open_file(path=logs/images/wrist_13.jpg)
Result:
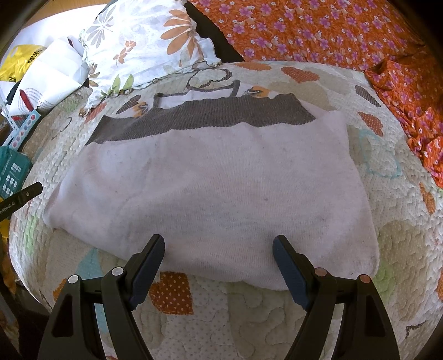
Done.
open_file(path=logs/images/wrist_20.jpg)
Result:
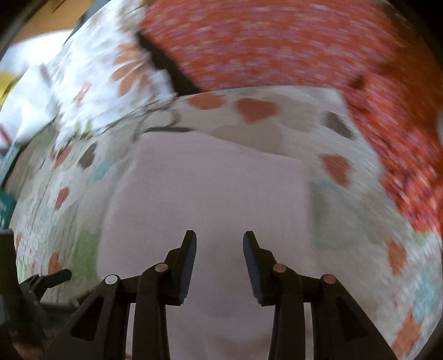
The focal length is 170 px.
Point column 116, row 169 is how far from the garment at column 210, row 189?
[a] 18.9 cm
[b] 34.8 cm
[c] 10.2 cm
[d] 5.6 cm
a
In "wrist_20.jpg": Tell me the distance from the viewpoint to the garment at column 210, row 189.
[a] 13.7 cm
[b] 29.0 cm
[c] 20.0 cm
c
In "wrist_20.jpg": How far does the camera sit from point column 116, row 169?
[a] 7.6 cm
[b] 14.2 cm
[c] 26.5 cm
c
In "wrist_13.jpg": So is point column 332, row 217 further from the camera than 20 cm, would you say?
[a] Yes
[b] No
b
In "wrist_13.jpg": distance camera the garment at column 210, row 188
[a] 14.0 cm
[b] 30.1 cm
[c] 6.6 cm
a
